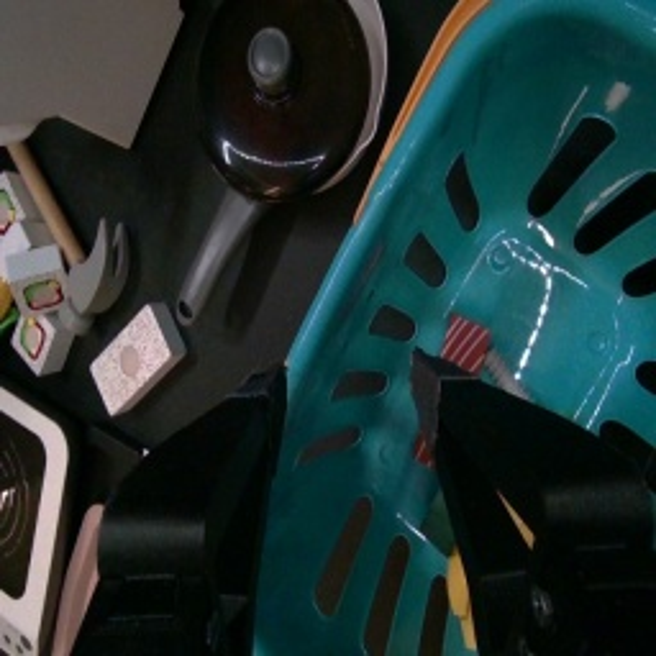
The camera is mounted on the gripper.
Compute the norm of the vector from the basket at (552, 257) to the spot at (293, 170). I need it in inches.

6.2 inches

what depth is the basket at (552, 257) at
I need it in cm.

23.6 centimeters

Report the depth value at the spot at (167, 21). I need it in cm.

29.2 centimeters

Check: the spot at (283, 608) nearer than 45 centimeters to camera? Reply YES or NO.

YES

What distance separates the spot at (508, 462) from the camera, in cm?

8.2 centimeters

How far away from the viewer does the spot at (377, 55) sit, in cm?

23.9 centimeters

